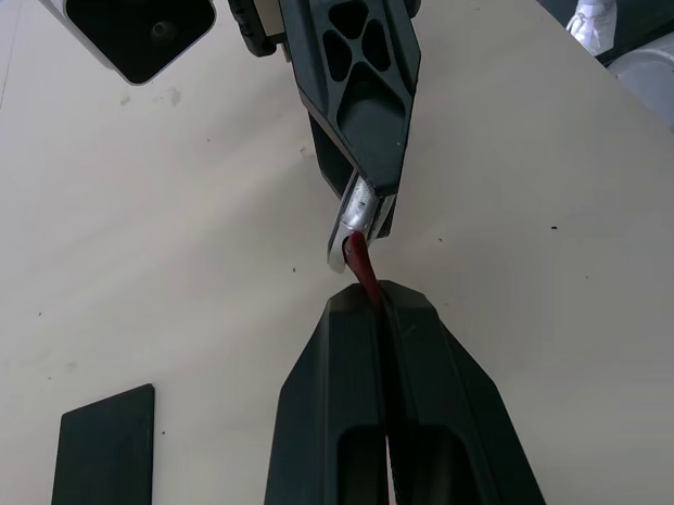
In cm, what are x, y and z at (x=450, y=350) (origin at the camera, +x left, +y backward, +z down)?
(-1.9, -7.0, 1.6)

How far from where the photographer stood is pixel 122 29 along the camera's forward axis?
129 millimetres

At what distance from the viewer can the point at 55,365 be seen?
0.291 metres

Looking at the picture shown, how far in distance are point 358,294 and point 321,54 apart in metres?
0.051

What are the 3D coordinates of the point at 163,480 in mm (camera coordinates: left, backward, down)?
(87, -211, 114)

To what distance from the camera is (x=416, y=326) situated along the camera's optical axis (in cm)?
7.3

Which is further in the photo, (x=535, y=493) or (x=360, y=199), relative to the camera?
(x=360, y=199)

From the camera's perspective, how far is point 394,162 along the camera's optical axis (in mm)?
91

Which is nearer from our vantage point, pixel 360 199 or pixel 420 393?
pixel 420 393

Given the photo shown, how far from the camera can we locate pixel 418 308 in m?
0.078

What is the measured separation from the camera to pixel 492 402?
0.064m

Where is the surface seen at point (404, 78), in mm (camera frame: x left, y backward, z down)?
(-15, -96, -39)

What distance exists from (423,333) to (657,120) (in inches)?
7.15

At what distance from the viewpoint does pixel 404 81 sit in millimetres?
96

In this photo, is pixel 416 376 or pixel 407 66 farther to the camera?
pixel 407 66

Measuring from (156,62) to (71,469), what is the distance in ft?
0.746

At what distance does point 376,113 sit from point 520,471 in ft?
0.236

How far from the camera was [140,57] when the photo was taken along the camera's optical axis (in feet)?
0.451

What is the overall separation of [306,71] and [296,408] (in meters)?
0.068

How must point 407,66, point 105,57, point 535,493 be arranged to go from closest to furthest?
point 535,493
point 407,66
point 105,57

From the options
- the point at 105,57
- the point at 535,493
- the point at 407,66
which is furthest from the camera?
the point at 105,57

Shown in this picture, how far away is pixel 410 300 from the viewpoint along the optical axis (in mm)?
81
